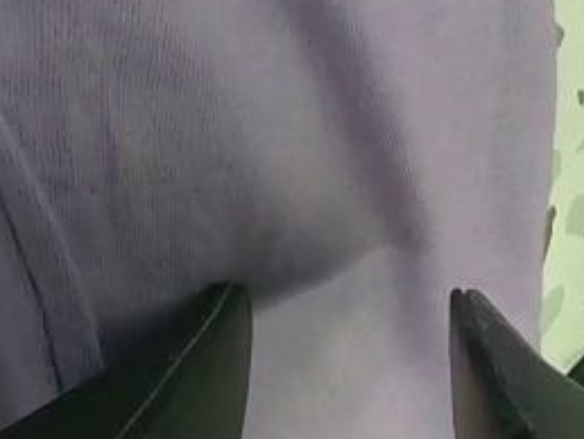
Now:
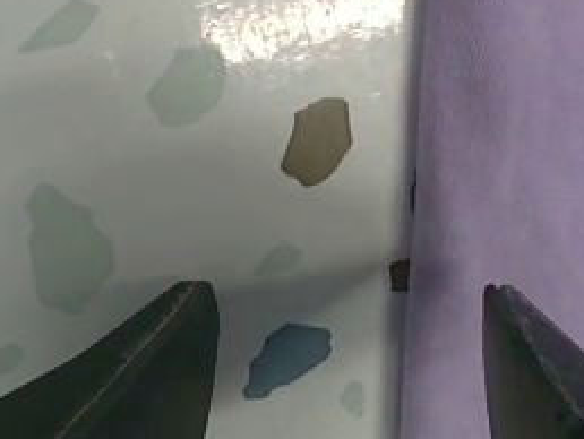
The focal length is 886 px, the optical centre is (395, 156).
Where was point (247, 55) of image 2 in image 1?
out of view
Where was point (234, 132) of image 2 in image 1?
out of view
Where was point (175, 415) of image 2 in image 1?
on the gripper
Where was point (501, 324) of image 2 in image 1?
on the gripper
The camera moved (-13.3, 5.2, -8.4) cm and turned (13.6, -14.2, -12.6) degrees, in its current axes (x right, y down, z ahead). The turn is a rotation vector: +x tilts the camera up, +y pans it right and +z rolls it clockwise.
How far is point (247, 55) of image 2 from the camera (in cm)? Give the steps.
Same point in image 1: out of view, so can't triangulate
Estimated depth ≈ 14.2 cm
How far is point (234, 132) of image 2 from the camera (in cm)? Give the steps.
Same point in image 1: out of view, so can't triangulate
Estimated depth ≈ 14.5 cm
